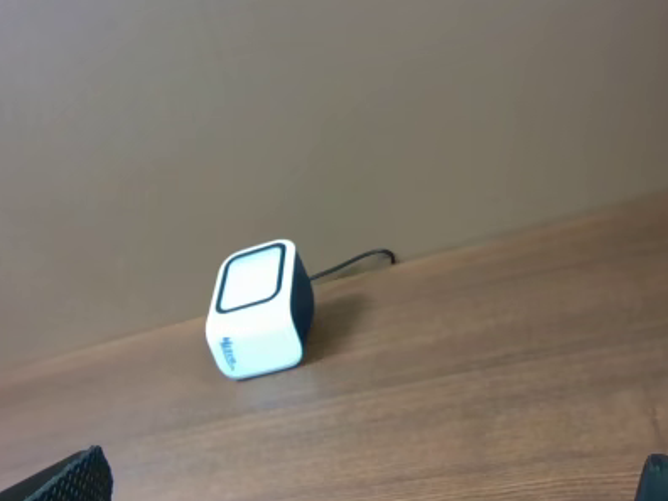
Q1. My fingers vs the white cube: how far apart, left to right in cm?
A1. 10.5 cm to the left.

Q2. How far away along the pointing direction is the white cube from the gripper fingertips in cm?
A2. 36.8 cm.

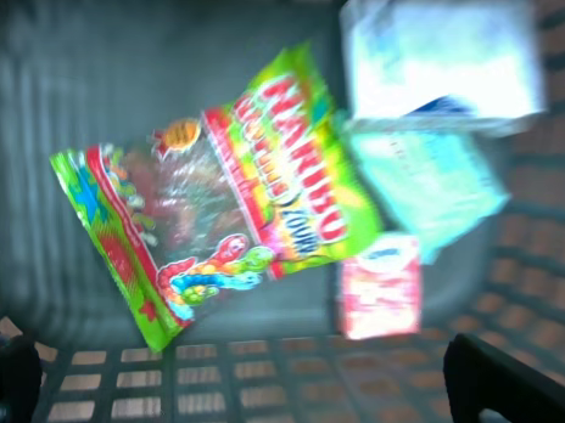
Q3. My fingers vs the basket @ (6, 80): how far apart, left to right in cm?
A3. 14.1 cm to the left.

Q4. How far away along the pointing direction is the basket from the gripper fingertips in cm?
A4. 17.3 cm.

